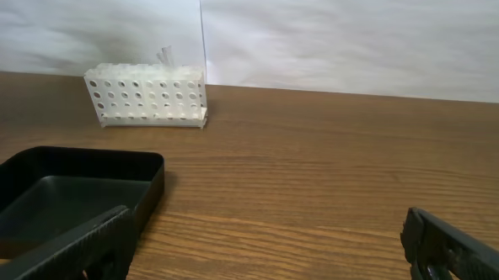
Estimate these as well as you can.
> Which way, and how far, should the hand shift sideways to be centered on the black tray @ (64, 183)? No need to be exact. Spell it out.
two hundred sixty-eight millimetres to the left
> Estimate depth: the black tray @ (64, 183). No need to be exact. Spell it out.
three hundred fifty-four millimetres
